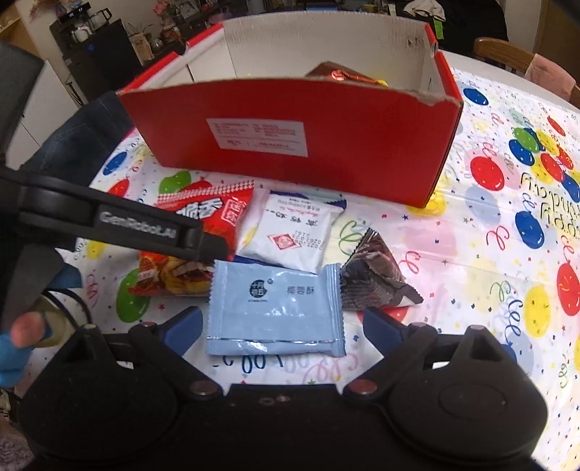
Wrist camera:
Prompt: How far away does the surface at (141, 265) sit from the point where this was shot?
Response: 0.187 m

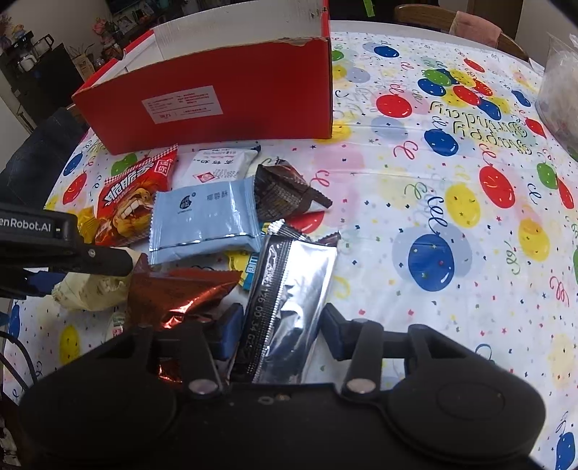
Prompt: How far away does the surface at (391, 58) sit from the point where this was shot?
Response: 0.323 m

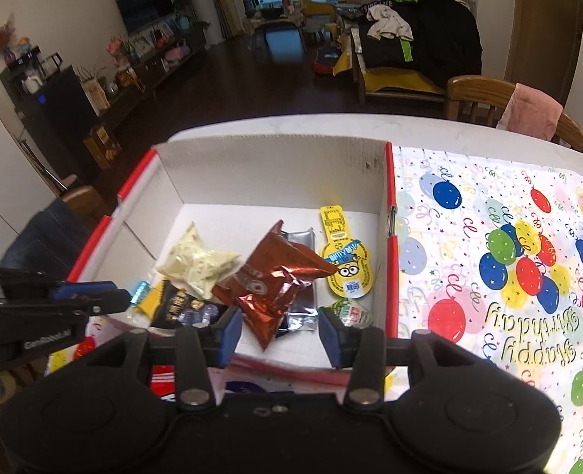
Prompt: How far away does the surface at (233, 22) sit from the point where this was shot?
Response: 3.568 m

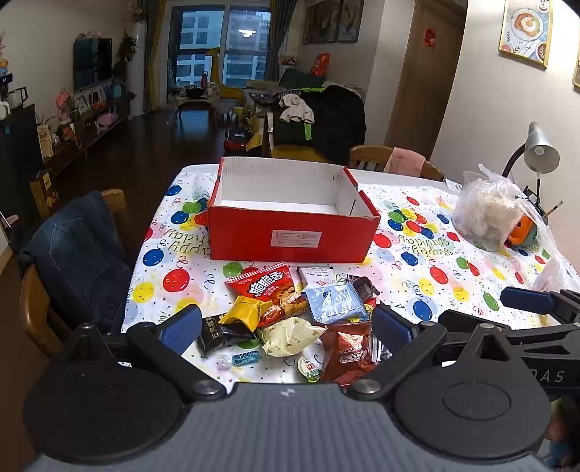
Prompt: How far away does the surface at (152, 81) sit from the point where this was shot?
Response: 3.745 m

